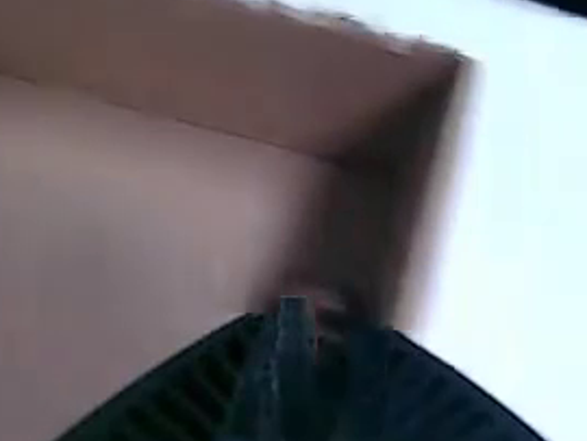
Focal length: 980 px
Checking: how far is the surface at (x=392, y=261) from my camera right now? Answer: 20.6 cm
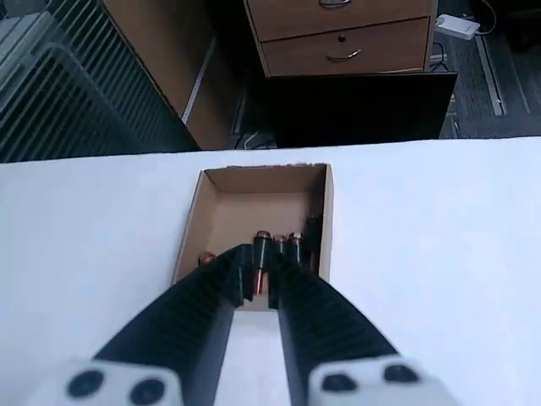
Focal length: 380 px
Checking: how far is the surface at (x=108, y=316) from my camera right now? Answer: 43.7 cm
